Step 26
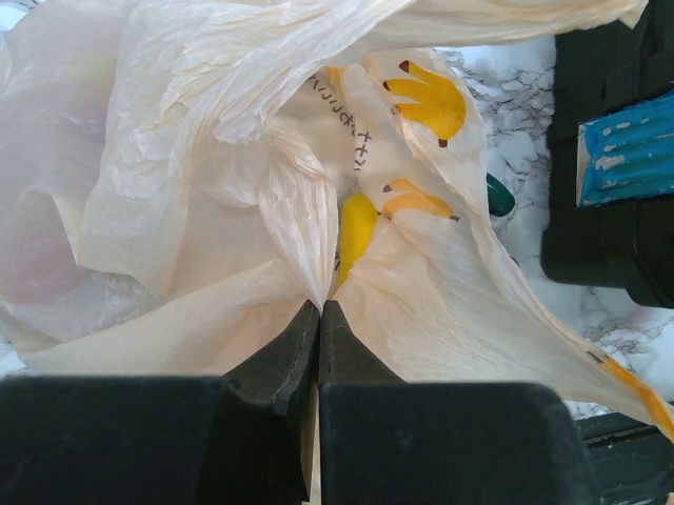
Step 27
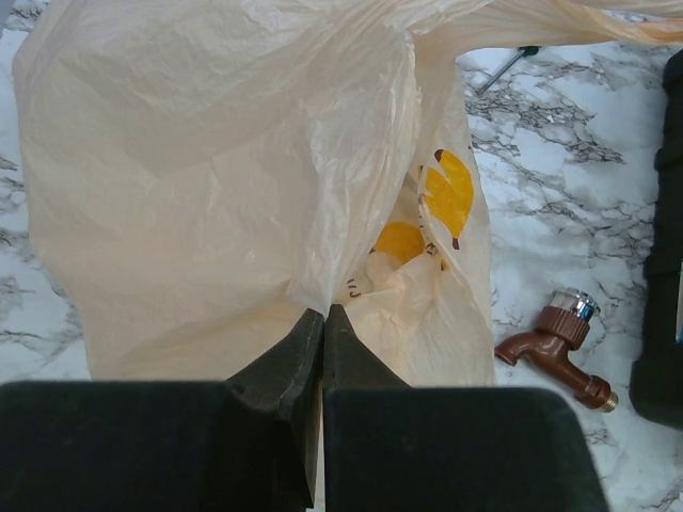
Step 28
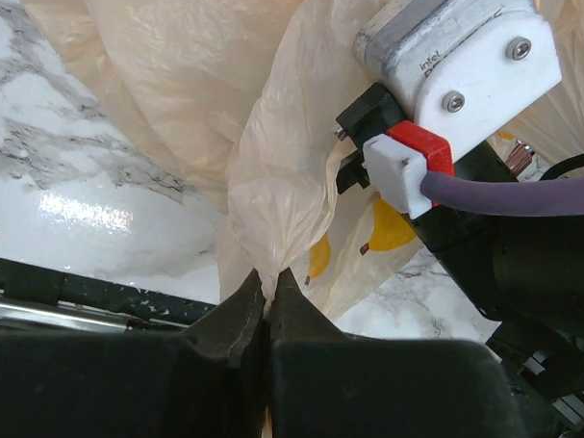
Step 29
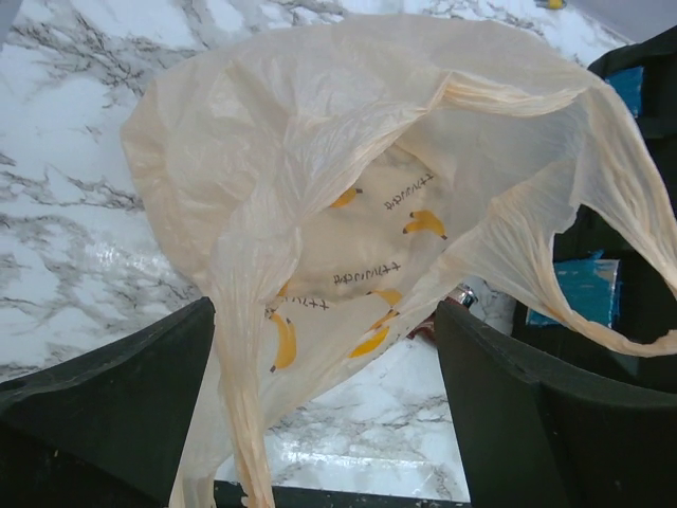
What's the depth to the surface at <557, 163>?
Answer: roughly 28.2 centimeters
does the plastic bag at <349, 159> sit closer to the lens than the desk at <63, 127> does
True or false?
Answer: true
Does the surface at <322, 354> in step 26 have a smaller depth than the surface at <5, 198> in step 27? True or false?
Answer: true
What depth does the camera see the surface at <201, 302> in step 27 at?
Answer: roughly 21.9 centimeters
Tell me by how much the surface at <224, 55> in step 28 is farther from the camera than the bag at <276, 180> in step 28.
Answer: roughly 7.6 centimeters
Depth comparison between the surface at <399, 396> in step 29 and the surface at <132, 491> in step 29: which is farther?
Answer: the surface at <399, 396> in step 29
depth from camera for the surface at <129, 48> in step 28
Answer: roughly 20.6 centimeters
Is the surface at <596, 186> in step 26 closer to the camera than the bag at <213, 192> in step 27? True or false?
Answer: false
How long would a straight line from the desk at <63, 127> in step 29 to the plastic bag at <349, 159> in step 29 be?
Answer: roughly 30.0 centimeters
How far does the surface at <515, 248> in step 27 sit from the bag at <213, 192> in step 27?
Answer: roughly 26.0 centimeters
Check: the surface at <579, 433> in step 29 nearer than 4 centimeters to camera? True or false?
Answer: false
